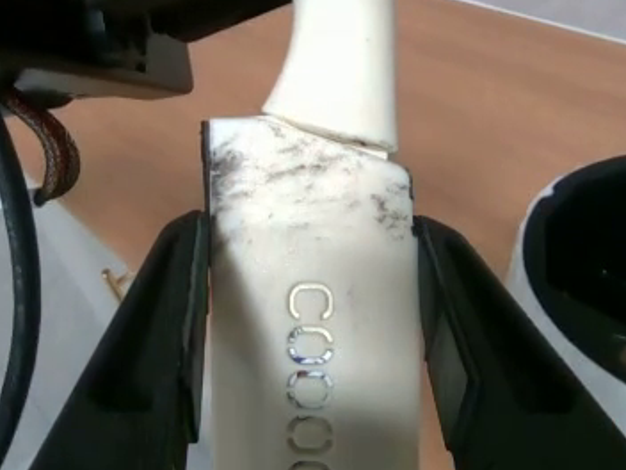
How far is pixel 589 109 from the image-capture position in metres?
0.671

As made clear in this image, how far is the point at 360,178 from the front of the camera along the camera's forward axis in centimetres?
13.2

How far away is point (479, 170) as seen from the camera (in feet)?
2.009

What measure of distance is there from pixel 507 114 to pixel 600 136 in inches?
3.79

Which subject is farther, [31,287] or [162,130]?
[162,130]

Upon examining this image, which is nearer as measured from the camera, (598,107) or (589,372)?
(589,372)

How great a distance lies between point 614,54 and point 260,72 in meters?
0.440

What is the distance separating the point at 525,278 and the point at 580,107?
0.503 meters

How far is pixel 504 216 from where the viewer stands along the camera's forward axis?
1.825 feet

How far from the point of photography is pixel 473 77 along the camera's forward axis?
2.382ft

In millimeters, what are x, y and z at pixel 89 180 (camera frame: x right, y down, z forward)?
(-265, -64, 672)

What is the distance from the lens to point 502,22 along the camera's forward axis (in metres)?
0.799

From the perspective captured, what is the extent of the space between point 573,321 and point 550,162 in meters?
0.411

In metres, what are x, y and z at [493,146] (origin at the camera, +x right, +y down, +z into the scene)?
(0.191, -0.093, 0.638)

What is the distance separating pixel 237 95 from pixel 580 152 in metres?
0.422

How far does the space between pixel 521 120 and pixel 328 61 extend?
22.89 inches

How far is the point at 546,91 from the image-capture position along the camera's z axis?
0.691 meters

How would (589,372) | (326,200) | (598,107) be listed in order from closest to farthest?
1. (326,200)
2. (589,372)
3. (598,107)

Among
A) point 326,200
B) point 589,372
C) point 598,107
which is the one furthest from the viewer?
point 598,107

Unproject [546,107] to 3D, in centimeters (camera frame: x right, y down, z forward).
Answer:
(26.0, -14.2, 67.5)

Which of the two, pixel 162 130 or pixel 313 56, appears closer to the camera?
pixel 313 56

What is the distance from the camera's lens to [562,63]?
72.8cm

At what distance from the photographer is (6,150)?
15.0 centimetres
